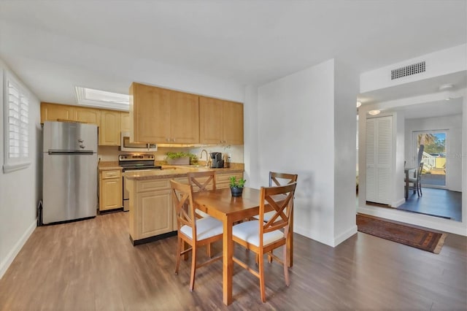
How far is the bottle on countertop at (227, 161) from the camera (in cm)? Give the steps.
Opposite edges: (227, 153), (227, 168)
Physical span ~ 29.8 cm
Apparent span = 168 - 153 = 15 px
Focal length ~ 210 px
Depth = focal length * physical span / apparent span = 210 * 29.8 / 15 = 417.2 cm
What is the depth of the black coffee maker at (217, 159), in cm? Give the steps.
Opposite edges: (217, 152), (217, 168)
Physical span ~ 30.3 cm
Apparent span = 168 - 152 = 16 px
Depth = focal length * physical span / apparent span = 210 * 30.3 / 16 = 397.7 cm
